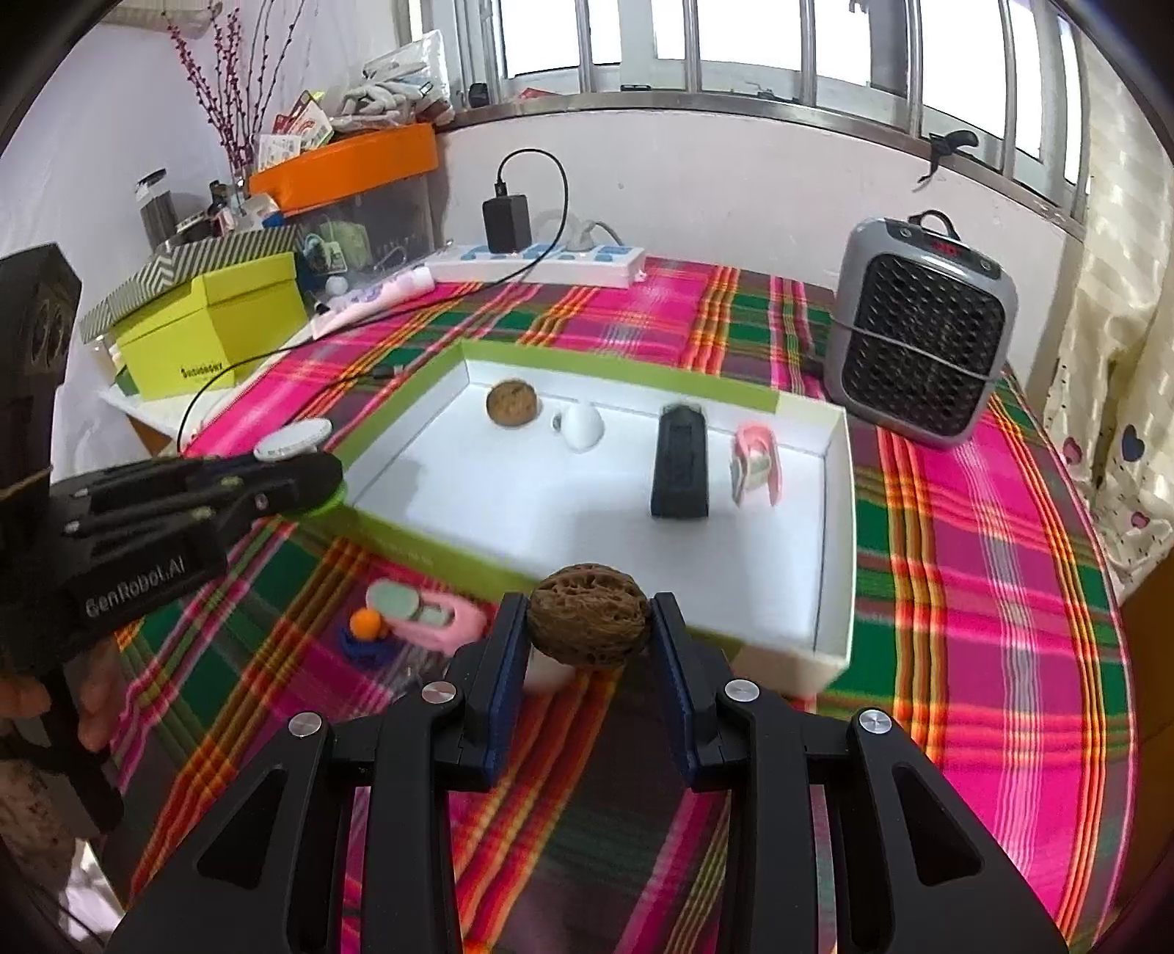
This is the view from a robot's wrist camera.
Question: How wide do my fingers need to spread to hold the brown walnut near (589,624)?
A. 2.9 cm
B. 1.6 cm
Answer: A.

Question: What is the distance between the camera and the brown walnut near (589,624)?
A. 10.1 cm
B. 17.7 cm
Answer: A.

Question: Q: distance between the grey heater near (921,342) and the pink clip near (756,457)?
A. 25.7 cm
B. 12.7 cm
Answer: B.

